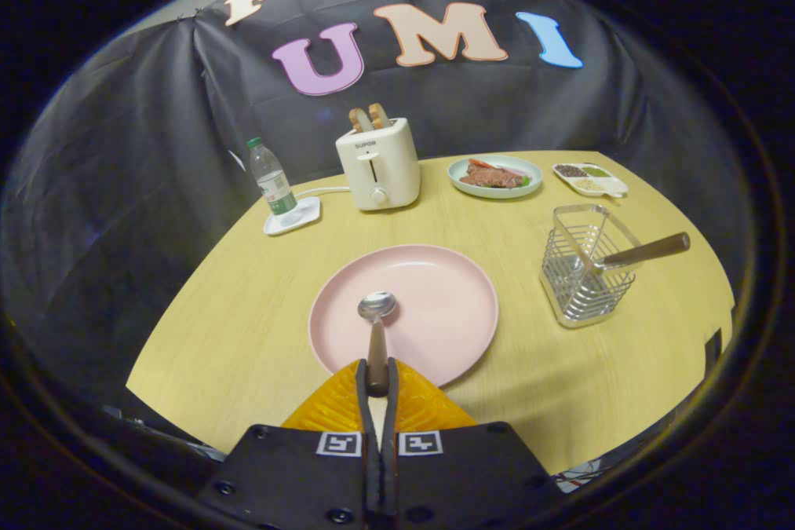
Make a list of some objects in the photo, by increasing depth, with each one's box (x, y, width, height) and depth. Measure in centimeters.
- pink plate: [308, 245, 190, 141], 27.6 cm
- utensil with brown handle: [357, 291, 39, 106], 29.3 cm
- white toaster: [336, 118, 85, 92], 43.1 cm
- cooked meat steak: [460, 163, 64, 25], 47.2 cm
- plastic bottle: [246, 137, 51, 79], 47.6 cm
- white divided sauce dish: [448, 155, 94, 44], 55.1 cm
- white coaster: [263, 197, 58, 39], 58.9 cm

